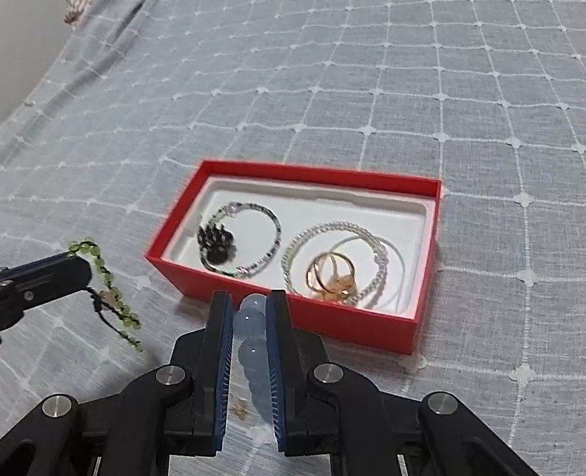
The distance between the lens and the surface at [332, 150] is 34.3 cm.
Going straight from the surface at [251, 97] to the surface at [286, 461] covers 39.8 cm.
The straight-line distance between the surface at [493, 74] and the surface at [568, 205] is 21.6 cm.
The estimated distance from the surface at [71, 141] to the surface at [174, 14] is 44.9 cm.
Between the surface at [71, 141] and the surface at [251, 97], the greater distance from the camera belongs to the surface at [71, 141].
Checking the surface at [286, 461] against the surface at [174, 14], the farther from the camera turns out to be the surface at [174, 14].
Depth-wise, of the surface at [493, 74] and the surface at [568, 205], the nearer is the surface at [568, 205].
